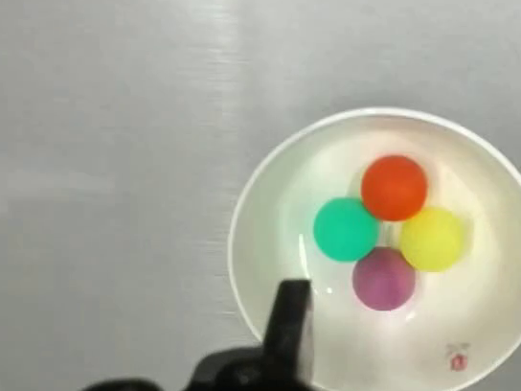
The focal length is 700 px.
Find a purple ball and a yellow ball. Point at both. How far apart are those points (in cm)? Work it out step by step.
Purple ball: at (384, 279), depth ≈ 42.5 cm
Yellow ball: at (432, 240), depth ≈ 41.3 cm
Gap across the image ≈ 3.7 cm
Depth gap = 42.5 - 41.3 = 1.2 cm
Total distance = sqrt(gap across the image^2 + depth gap^2) = sqrt(3.7^2 + 1.2^2) = 3.9 cm
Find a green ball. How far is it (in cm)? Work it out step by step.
Location: (346, 230)
Opposite edges: (322, 205), (365, 254)
Size in the image = sqrt((365 - 322)^2 + (254 - 205)^2) = 65 px
Physical size ≈ 3.9 cm
Distance = focal length * physical size / size in the image = 700 * 3.9 / 65 = 42.0 cm
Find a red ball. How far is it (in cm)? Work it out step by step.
Location: (395, 188)
Opposite edges: (360, 188), (428, 188)
Size in the image = 428 - 360 = 68 px
Physical size ≈ 3.9 cm
Distance = focal length * physical size / size in the image = 700 * 3.9 / 68 = 40.1 cm
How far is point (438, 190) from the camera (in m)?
0.43
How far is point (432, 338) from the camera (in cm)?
43.8
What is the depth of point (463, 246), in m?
0.42
